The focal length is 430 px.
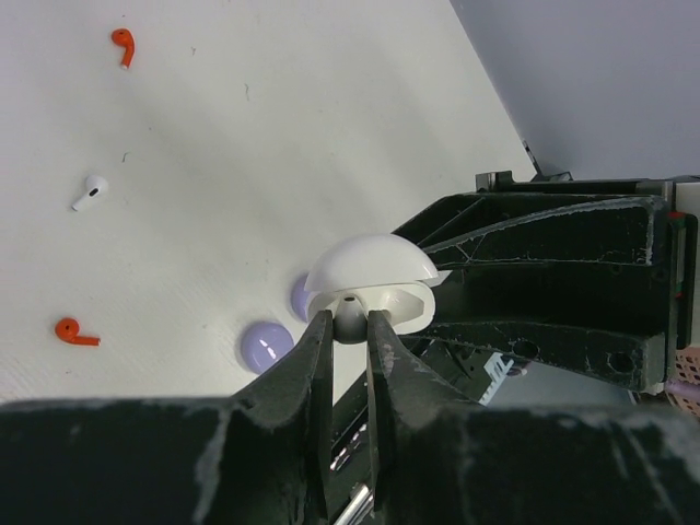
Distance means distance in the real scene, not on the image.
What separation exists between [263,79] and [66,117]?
18.3cm

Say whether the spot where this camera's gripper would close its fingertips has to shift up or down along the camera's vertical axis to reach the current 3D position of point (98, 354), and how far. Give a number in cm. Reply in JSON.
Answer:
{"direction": "down", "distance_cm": 5.5}

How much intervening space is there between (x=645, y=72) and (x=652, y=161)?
0.438 ft

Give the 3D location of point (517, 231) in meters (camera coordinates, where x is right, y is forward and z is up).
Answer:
(0.059, 0.157, 0.011)

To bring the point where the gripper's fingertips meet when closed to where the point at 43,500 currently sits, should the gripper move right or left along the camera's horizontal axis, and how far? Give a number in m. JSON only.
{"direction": "left", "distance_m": 0.020}

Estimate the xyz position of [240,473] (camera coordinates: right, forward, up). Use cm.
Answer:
(-1.1, 4.0, -2.0)

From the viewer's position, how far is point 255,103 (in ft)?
1.41

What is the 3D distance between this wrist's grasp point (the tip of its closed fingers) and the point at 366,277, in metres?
0.02

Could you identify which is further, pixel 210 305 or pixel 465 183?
pixel 465 183

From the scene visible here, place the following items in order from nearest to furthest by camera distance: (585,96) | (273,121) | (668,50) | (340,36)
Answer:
(273,121), (340,36), (668,50), (585,96)

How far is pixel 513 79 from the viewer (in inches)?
27.25

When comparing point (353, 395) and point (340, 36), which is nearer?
point (353, 395)

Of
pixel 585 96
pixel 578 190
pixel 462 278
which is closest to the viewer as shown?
pixel 578 190

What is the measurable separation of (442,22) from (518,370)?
0.50 metres

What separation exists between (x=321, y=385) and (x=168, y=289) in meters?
0.32

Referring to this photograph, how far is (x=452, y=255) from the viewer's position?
166 mm

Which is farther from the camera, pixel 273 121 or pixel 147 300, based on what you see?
pixel 273 121

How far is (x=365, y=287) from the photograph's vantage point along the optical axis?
142mm

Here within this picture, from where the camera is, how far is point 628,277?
152 millimetres

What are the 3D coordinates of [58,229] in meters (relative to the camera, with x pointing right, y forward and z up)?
(-0.231, 0.327, 0.025)

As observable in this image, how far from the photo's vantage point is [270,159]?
0.43 metres

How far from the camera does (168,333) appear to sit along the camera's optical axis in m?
0.36

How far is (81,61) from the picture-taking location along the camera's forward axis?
0.35 metres

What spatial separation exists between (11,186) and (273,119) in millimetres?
230

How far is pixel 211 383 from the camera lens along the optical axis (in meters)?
0.38

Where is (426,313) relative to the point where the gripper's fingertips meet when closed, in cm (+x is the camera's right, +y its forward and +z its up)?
(2.8, 1.2, 0.0)

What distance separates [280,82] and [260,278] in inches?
8.16
